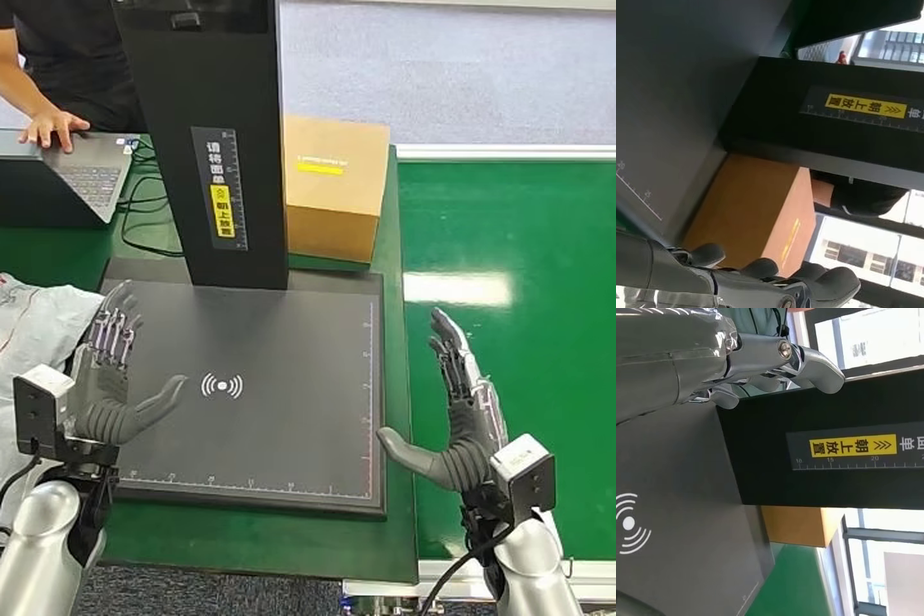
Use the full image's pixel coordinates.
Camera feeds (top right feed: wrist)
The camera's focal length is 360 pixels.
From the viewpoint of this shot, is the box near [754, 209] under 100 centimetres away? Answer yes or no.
Yes
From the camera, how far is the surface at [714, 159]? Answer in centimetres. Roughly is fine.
46 centimetres
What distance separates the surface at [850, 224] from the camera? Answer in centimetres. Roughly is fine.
310 centimetres
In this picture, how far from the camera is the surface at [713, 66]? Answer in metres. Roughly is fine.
0.42 metres
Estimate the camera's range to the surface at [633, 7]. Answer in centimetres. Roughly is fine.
29 centimetres
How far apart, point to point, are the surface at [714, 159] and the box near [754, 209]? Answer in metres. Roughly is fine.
0.08 metres
